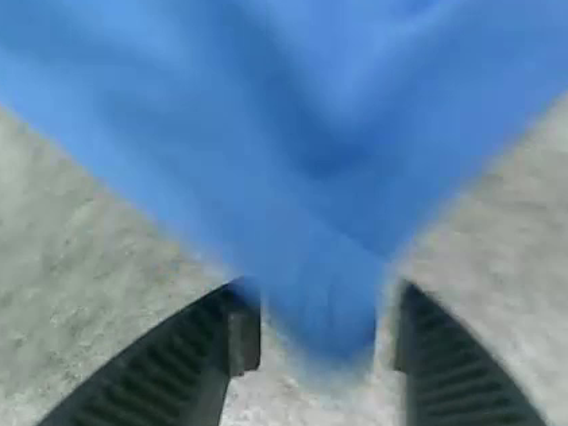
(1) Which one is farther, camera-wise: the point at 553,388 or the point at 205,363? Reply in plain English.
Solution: Of the point at 553,388 and the point at 205,363, the one sitting further away is the point at 553,388.
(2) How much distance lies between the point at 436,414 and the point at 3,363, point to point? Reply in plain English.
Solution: The point at 436,414 and the point at 3,363 sit about 18.1 cm from each other.
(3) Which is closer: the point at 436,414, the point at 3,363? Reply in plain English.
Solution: When the point at 436,414 and the point at 3,363 are compared by distance to the camera, the closer is the point at 436,414.
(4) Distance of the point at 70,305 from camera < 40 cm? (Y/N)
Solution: Y
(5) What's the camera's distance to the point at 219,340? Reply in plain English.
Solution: The camera is separated from the point at 219,340 by 11.3 cm.
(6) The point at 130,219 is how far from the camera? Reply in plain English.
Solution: From the lens, the point at 130,219 is about 19.8 cm away.
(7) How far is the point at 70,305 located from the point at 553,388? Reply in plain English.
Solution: The segment joining the point at 70,305 and the point at 553,388 has a length of 18.2 cm.
